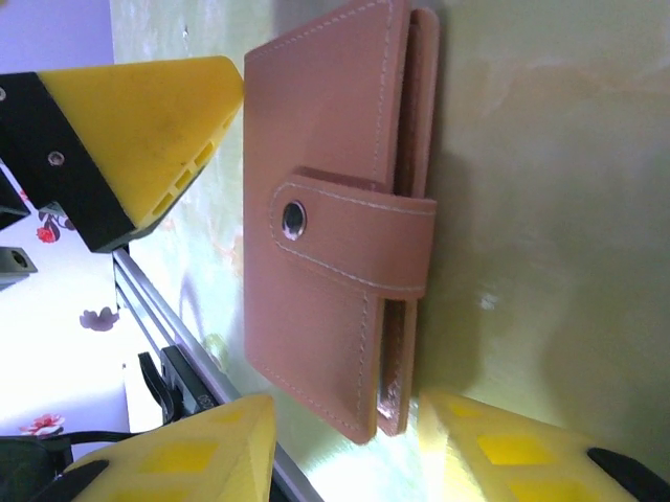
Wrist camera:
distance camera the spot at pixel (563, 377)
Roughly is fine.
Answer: About 8 cm.
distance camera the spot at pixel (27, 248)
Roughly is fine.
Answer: About 41 cm.
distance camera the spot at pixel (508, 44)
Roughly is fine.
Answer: About 8 cm.
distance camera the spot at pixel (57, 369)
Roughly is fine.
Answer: About 47 cm.
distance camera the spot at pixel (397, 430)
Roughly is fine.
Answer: About 11 cm.
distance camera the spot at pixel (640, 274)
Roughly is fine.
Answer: About 7 cm.
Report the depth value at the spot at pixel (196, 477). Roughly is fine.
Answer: About 6 cm.
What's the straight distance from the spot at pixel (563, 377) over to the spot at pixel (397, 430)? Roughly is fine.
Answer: About 5 cm.
